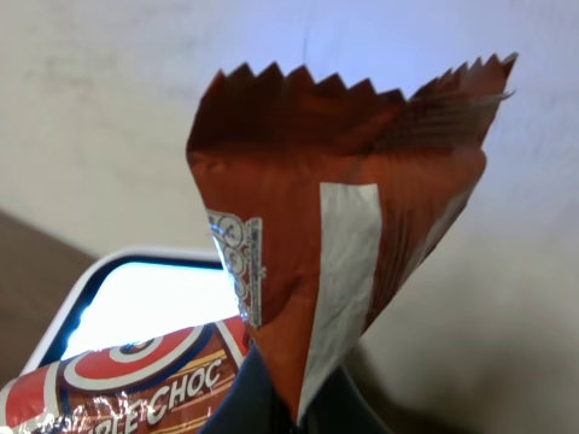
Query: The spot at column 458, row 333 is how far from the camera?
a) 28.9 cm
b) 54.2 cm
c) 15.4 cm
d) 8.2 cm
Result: c) 15.4 cm
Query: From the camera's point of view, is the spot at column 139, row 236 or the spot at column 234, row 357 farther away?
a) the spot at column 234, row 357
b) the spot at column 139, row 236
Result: b) the spot at column 139, row 236
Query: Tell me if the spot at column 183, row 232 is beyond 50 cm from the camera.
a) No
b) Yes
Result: a) No
